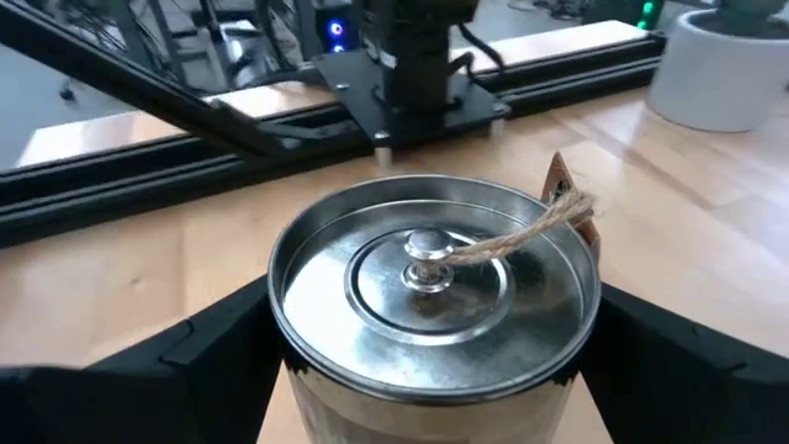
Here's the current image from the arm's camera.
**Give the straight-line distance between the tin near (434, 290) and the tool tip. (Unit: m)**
0.017

